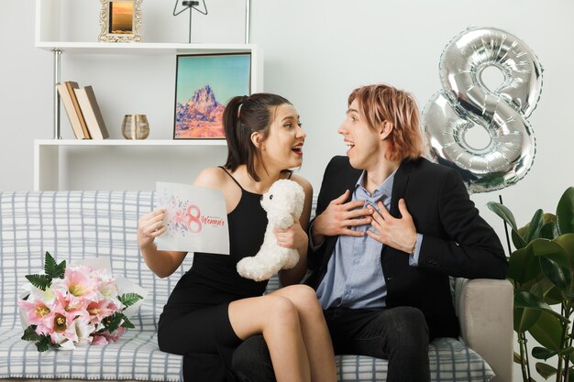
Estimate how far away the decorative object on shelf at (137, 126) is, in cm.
323.8
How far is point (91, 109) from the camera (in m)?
3.234
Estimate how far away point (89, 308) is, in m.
2.238
